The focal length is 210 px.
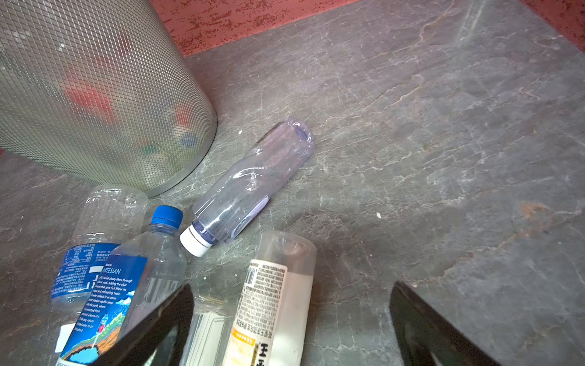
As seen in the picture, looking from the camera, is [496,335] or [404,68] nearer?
[496,335]

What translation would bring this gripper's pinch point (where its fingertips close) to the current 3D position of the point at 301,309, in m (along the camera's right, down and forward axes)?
(0.011, 0.046, 0.067)

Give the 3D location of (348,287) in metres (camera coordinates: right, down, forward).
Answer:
(0.056, 0.097, 0.194)

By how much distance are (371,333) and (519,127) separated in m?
0.26

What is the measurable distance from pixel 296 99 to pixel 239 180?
180mm

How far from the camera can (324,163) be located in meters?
0.27

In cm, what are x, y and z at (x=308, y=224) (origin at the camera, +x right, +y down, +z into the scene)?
(2.2, 4.9, 23.3)

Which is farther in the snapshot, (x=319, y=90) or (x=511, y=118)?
(x=319, y=90)

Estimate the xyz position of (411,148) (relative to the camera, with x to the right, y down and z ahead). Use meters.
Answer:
(0.145, -0.032, 0.244)

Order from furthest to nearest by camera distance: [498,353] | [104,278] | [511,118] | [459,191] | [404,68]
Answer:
[404,68], [511,118], [459,191], [104,278], [498,353]

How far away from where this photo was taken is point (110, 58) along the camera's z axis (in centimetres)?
19.8

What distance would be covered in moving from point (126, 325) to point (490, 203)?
0.34 meters

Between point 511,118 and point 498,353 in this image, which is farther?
point 511,118

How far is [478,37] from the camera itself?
0.978ft

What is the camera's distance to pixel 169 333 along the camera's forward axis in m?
0.08

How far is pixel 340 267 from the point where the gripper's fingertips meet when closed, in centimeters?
12.6

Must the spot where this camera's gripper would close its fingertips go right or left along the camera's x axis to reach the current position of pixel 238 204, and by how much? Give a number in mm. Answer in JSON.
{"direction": "left", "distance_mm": 52}

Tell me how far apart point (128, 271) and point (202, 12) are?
508 mm

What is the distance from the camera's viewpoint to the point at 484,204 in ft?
0.65

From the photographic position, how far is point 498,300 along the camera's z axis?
0.16 metres

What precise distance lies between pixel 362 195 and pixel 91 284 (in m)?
0.29

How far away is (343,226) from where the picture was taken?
22.2 centimetres

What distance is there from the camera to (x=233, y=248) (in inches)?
9.57

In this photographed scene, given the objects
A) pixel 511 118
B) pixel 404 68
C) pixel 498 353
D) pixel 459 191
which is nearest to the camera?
pixel 498 353

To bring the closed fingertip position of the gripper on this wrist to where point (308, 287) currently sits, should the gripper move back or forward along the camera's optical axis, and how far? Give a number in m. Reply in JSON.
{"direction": "forward", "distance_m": 0.076}

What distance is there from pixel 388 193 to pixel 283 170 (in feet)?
0.39

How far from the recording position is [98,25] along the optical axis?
18.4 cm
